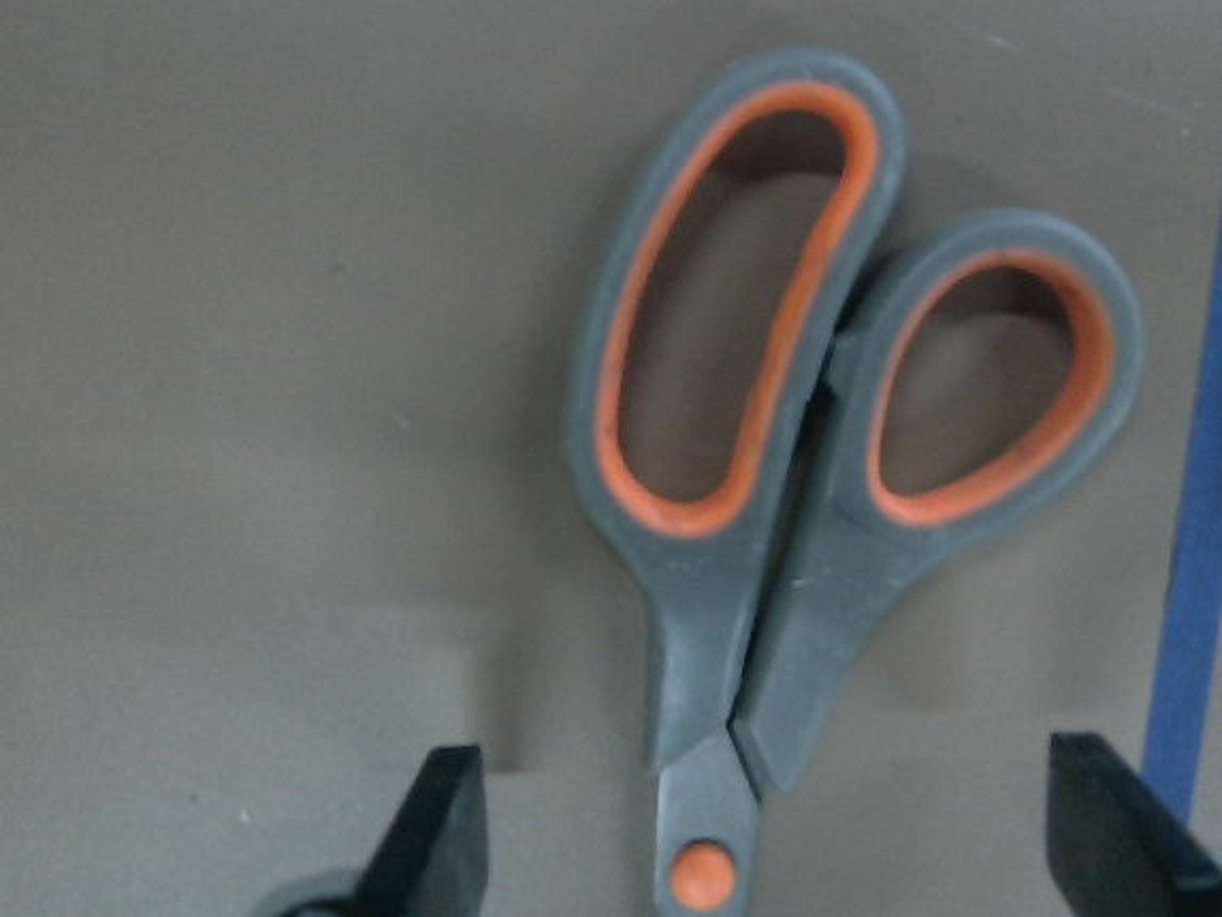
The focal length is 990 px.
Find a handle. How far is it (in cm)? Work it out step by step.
Pixel: (694, 553)
Edge pixels: (577, 356), (796, 426)
Span in the image = sqrt((796 - 577)^2 + (426 - 356)^2) = 230 px
Real span: about 3.2 cm
Distance = focal length * real span / span in the image = 990 * 3.2 / 230 = 13.8 cm
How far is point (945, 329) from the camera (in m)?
0.149
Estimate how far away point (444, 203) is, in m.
0.139
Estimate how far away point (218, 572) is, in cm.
14.4
